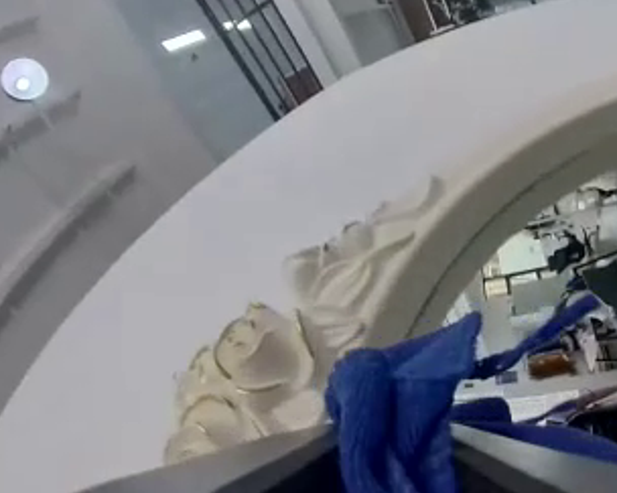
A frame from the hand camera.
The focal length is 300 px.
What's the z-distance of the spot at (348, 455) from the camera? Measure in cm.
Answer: 7.8 cm.
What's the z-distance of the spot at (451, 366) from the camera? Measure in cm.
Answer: 8.8 cm.
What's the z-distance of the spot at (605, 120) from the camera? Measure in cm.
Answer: 14.7 cm.
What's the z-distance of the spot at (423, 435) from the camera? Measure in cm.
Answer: 7.9 cm.
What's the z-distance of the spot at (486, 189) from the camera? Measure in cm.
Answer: 16.4 cm.
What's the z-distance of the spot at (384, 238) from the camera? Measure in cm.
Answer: 16.0 cm.
